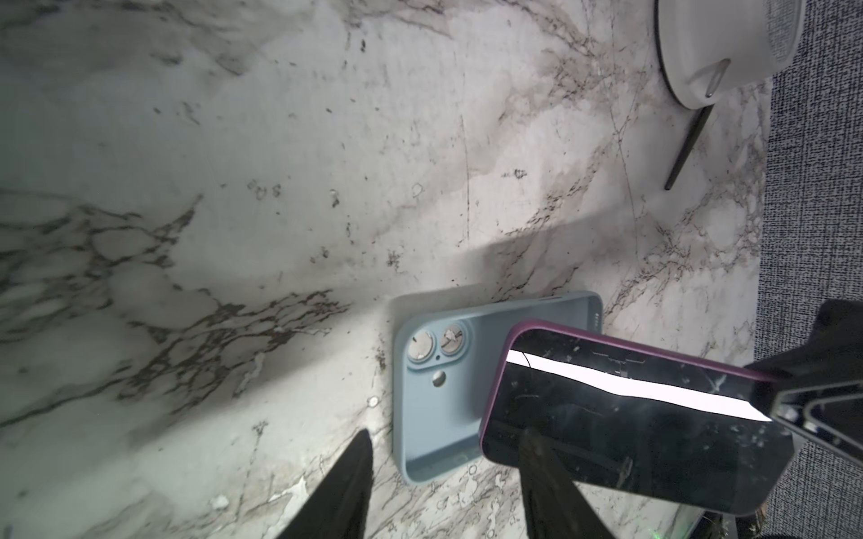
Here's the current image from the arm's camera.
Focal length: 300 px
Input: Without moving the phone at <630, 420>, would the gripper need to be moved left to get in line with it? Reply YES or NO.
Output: NO.
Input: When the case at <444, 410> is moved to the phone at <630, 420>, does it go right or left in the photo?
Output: Right.
